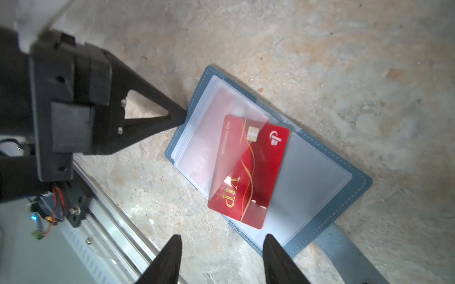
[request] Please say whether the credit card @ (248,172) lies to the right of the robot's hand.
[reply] Yes.
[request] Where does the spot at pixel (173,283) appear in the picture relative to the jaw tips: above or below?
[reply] Below.
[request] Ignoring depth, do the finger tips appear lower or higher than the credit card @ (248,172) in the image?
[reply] Lower.
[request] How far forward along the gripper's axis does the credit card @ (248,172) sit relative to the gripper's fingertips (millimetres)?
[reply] 55
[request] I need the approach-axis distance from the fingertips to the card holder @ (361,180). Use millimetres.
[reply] 30
